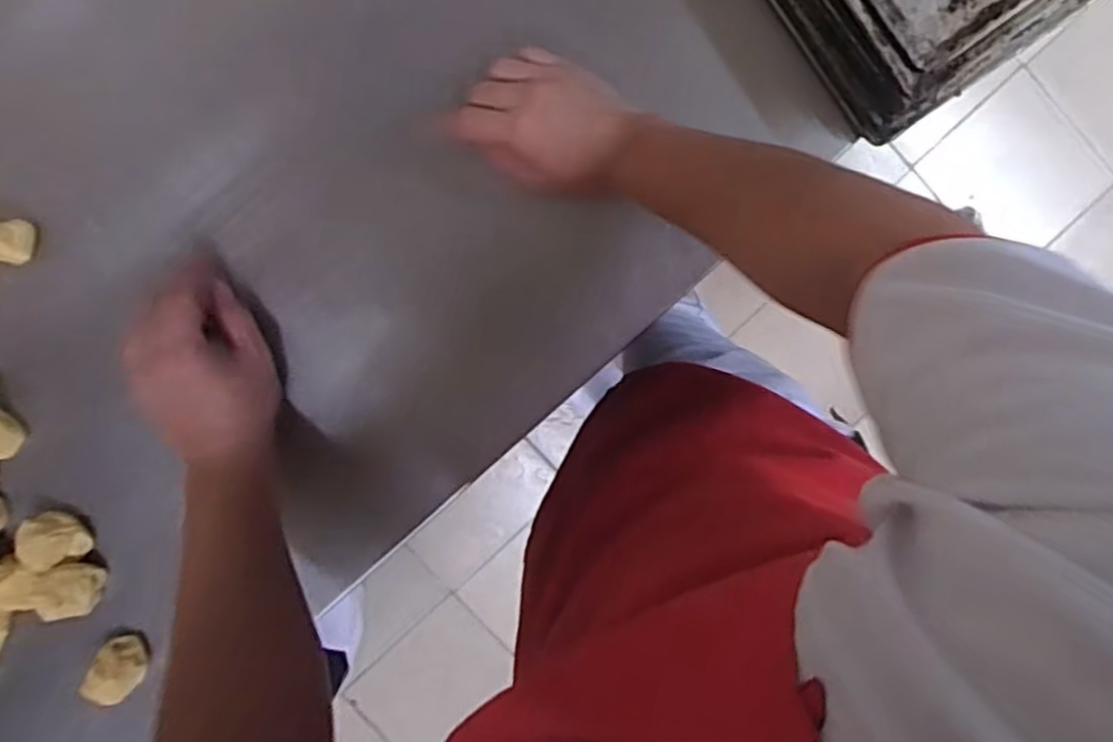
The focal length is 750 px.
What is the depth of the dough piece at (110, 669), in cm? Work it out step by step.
Edge pixels: (137, 631), (99, 706)
Real size: about 6.3 cm
Apparent size = sqrt((137 - 99)^2 + (706 - 631)^2) = 84 px
Depth = focal length * real size / apparent size = 750 * 6.3 / 84 = 56.2 cm
